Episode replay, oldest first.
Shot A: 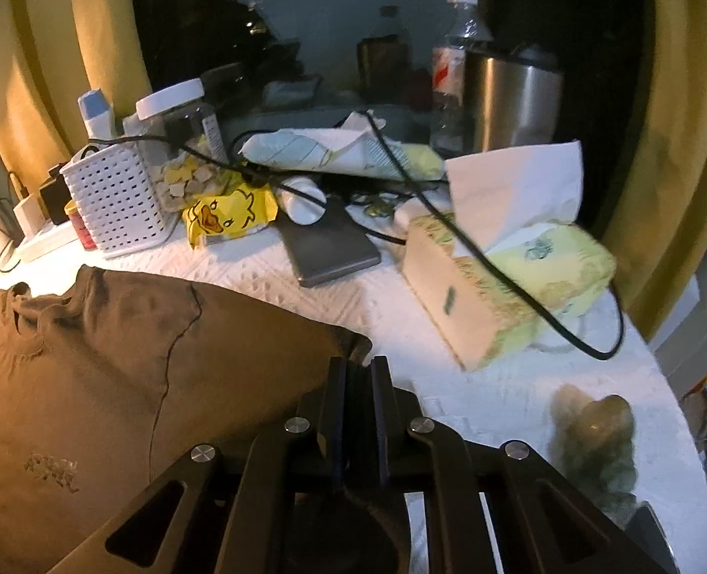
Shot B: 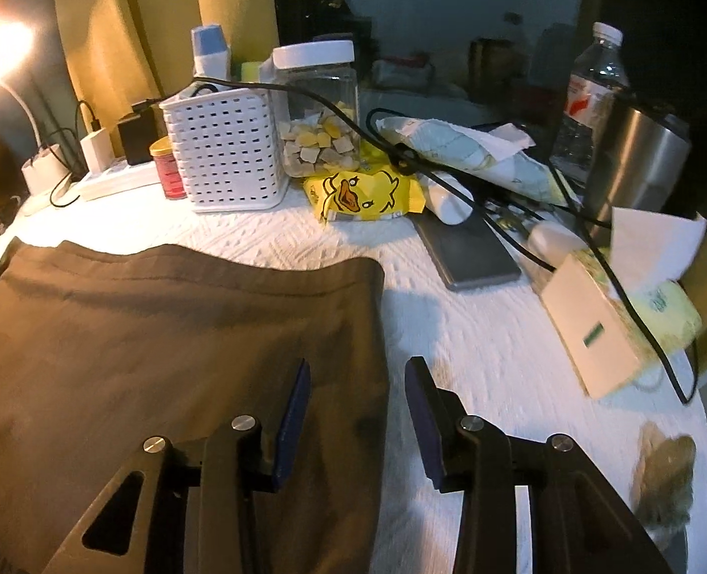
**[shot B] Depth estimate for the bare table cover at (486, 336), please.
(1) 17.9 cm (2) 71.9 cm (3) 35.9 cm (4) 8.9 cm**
1

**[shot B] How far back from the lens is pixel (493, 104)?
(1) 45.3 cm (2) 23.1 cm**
1

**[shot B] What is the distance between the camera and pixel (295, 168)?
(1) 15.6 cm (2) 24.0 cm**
2

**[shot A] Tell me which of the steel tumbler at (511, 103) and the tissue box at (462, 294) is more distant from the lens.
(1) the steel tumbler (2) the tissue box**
1

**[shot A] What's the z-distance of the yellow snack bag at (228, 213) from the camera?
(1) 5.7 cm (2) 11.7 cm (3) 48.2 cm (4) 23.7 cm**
4

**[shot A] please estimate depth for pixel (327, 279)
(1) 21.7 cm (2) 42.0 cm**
1

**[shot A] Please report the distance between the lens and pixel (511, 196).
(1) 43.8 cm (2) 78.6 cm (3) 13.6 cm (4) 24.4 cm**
3

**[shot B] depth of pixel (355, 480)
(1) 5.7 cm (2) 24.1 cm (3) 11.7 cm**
3

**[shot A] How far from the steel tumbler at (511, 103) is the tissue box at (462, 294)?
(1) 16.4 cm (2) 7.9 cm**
1

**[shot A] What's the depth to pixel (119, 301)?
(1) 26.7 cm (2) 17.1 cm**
2

